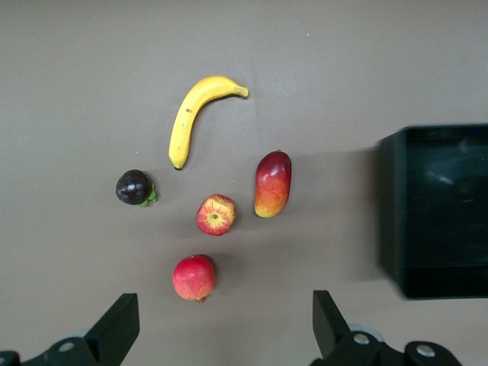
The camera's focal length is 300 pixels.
Question: Should the camera swing right or left to bring the small dark purple fruit near (x=134, y=190) toward the centre of the view?
Answer: Left.

Question: In Hebrew reading order, which of the apple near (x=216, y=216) or the small dark purple fruit near (x=134, y=190) would be read first?
Answer: The apple.

